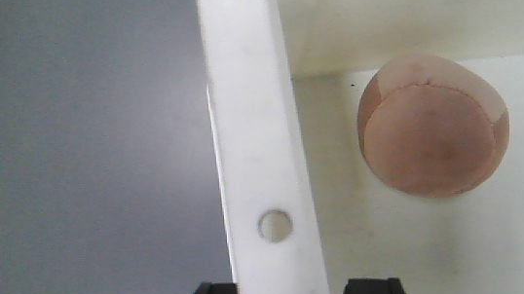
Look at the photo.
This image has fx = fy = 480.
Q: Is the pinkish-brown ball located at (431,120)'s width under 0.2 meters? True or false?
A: True.
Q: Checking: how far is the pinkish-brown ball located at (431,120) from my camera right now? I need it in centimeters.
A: Its depth is about 29.1 centimeters.
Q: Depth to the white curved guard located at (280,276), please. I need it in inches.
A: The camera is 3.5 inches from the white curved guard located at (280,276).
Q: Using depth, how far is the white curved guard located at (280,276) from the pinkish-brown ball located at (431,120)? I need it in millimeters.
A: About 226 millimeters, straight-line.
